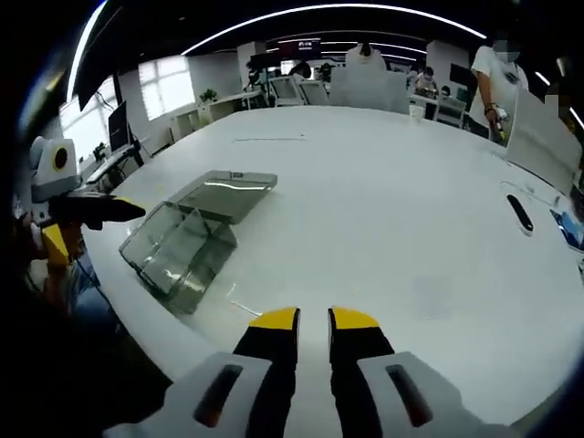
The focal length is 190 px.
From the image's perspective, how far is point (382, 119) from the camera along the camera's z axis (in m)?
0.699

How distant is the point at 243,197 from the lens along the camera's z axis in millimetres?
287

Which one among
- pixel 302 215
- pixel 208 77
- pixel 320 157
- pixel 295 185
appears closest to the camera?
pixel 302 215

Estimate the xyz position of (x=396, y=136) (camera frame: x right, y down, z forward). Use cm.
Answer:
(28.2, -27.2, 51.6)

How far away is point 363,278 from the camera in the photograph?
0.190m

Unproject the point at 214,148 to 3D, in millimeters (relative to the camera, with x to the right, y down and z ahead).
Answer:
(-303, -248, 555)

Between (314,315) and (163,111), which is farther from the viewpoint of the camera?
(163,111)

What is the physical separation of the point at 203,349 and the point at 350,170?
1.199 ft

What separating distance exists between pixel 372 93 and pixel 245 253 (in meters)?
1.123

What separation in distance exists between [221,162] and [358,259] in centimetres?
41.8

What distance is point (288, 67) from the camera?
10.748 ft

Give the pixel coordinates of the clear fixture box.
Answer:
(187, 239)

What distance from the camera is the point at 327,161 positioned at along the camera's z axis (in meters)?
0.393

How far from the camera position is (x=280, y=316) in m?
0.093

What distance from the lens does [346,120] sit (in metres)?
0.665

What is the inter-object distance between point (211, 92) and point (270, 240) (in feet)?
16.329

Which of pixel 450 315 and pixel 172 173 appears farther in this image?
pixel 172 173

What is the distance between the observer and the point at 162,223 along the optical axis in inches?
10.12
